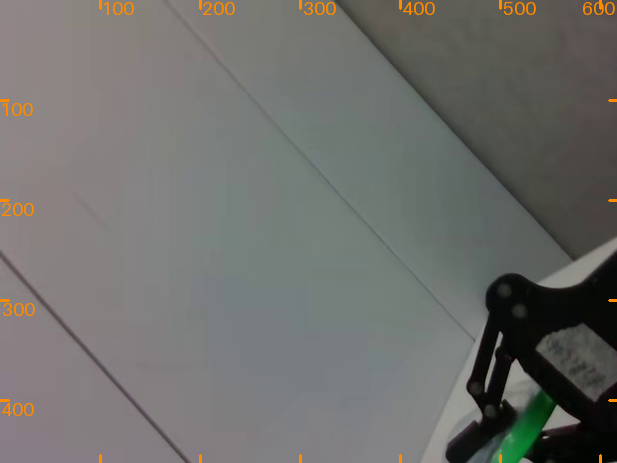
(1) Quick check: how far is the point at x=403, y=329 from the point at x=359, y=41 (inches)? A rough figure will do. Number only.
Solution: 19
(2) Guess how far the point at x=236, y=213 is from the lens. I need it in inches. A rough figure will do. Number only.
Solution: 23
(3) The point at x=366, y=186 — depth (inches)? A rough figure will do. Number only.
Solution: 28
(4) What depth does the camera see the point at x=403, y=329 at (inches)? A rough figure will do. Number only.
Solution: 25
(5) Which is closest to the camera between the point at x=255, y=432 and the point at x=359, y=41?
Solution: point at x=255, y=432
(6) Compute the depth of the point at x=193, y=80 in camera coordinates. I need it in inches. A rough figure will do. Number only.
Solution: 26
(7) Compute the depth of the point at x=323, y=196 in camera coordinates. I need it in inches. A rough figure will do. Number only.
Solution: 26
